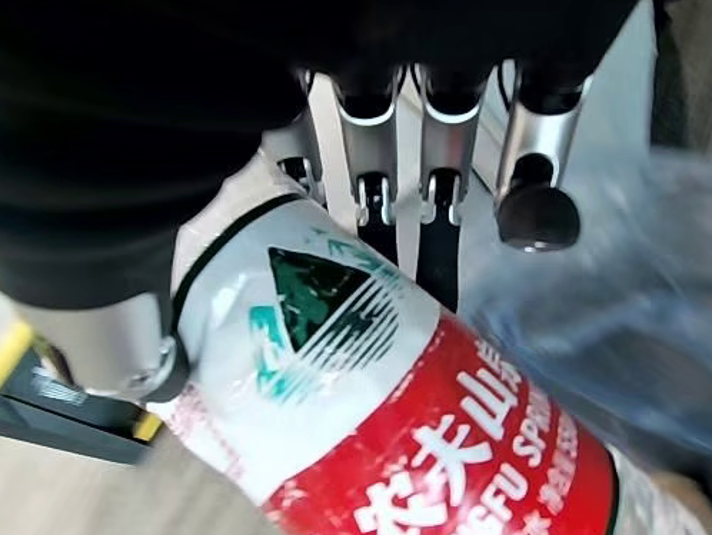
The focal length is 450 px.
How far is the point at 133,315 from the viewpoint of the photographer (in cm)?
6.8

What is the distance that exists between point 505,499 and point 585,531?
0.016 m

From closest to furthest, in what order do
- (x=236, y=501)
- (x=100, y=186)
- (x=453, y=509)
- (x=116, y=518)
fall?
1. (x=100, y=186)
2. (x=453, y=509)
3. (x=236, y=501)
4. (x=116, y=518)

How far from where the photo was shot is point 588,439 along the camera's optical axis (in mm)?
87

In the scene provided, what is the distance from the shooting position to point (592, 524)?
75 mm

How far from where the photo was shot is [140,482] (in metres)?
0.860

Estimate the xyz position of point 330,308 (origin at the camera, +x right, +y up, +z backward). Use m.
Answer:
(-0.004, -0.007, -0.081)

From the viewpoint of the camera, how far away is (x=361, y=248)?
0.091m

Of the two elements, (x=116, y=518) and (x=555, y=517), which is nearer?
(x=555, y=517)

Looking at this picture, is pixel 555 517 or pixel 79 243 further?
pixel 555 517

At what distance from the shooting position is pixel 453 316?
0.094m

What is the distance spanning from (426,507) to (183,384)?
0.166 feet

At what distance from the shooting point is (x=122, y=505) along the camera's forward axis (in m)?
0.862

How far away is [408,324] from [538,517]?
3.9cm

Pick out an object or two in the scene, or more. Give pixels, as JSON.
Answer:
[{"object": "bottle", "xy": [462, 478]}]

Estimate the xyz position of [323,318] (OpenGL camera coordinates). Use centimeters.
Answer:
(-0.6, -0.9, -8.0)

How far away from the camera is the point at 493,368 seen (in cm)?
8.7
